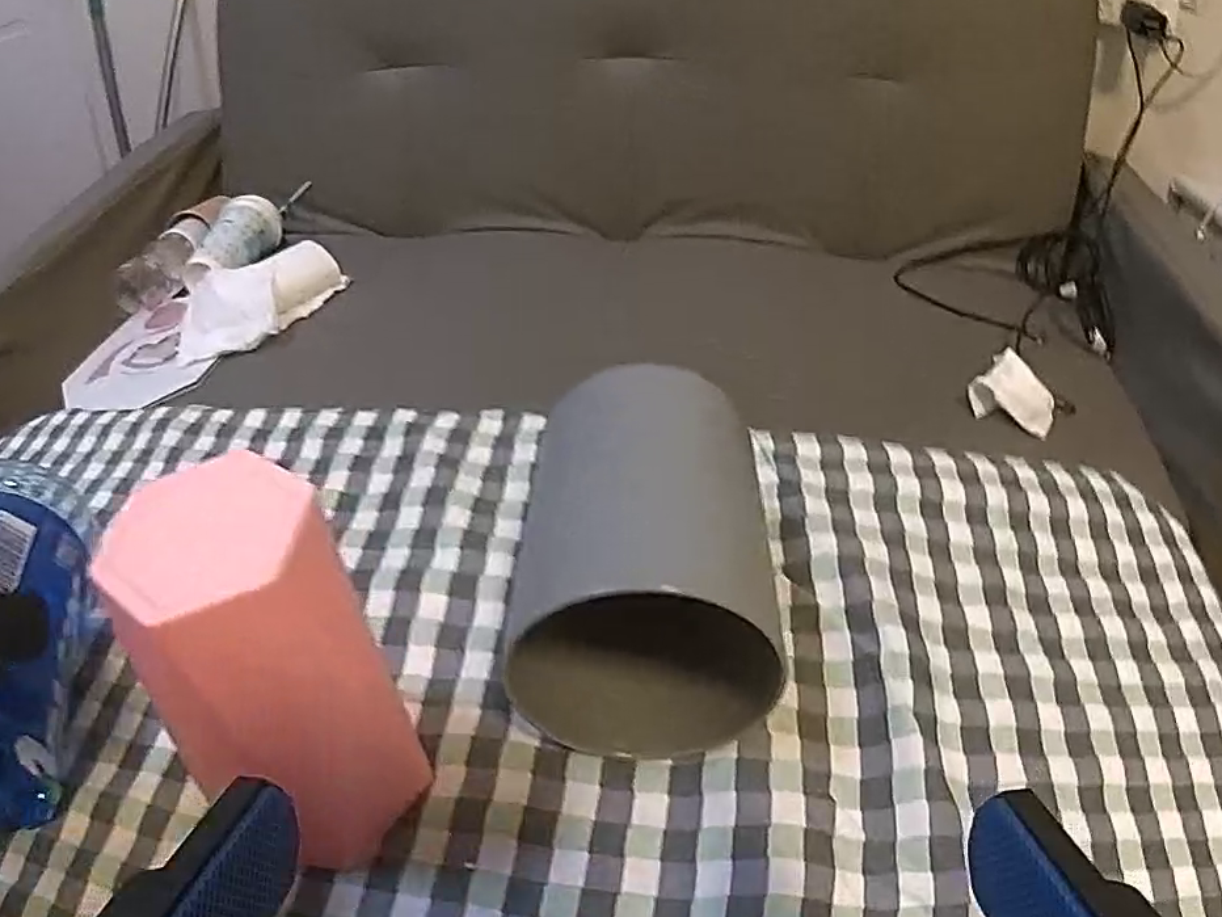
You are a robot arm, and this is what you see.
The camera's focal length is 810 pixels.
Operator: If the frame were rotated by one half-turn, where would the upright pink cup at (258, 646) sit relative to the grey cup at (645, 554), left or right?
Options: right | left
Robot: right
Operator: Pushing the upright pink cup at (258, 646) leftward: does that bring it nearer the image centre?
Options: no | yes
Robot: no
